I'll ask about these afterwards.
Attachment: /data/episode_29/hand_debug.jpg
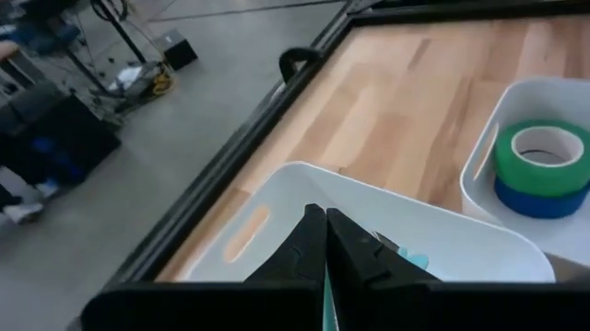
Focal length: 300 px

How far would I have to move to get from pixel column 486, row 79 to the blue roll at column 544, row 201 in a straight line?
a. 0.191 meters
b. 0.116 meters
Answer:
a. 0.191 meters
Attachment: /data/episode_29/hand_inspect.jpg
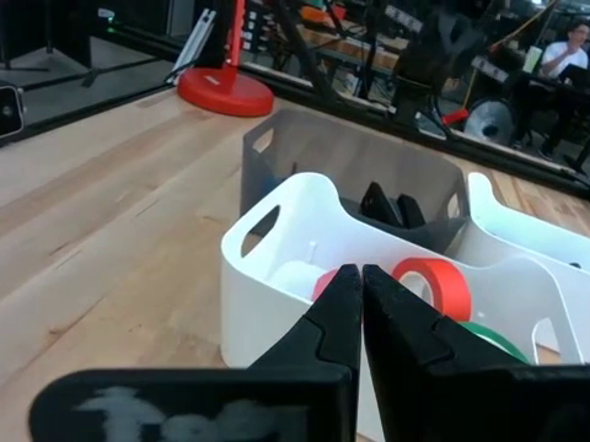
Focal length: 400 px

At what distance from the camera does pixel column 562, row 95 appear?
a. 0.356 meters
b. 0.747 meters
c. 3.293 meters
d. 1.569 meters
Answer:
c. 3.293 meters
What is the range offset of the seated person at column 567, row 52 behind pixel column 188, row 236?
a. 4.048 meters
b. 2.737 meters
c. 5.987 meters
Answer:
b. 2.737 meters
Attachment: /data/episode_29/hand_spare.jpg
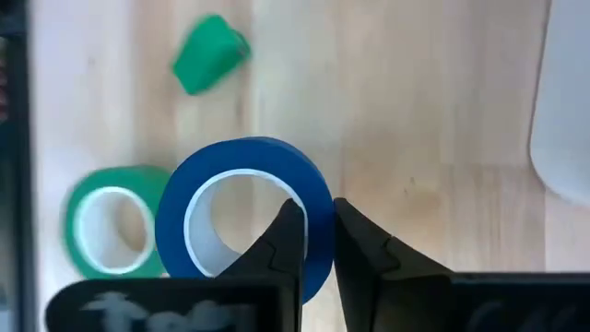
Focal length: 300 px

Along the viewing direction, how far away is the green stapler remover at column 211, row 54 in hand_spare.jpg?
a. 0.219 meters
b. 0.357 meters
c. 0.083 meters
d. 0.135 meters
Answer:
d. 0.135 meters
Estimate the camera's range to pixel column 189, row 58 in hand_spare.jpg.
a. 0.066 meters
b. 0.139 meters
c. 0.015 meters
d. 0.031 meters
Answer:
b. 0.139 meters
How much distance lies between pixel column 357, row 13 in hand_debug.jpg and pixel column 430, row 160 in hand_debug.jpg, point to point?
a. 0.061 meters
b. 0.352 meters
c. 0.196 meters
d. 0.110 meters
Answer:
b. 0.352 meters
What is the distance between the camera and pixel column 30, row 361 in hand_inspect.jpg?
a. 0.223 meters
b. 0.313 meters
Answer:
a. 0.223 meters
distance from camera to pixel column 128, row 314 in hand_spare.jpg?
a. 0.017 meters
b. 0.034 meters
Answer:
b. 0.034 meters
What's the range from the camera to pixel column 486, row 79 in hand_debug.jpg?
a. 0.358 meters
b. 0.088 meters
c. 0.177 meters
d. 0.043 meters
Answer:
a. 0.358 meters
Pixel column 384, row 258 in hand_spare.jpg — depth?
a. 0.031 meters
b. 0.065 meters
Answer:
b. 0.065 meters
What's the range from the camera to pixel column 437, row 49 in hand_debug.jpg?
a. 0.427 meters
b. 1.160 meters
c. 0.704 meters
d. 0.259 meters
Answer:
a. 0.427 meters
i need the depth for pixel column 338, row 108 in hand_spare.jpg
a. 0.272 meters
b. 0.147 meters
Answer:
b. 0.147 meters
